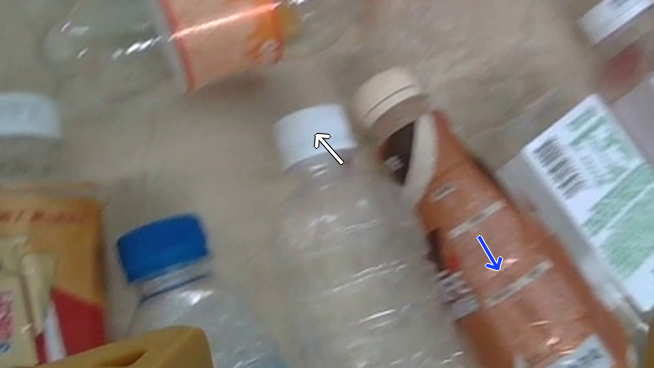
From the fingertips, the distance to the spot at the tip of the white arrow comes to 17.0 cm.
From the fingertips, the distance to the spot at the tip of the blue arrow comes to 16.8 cm.
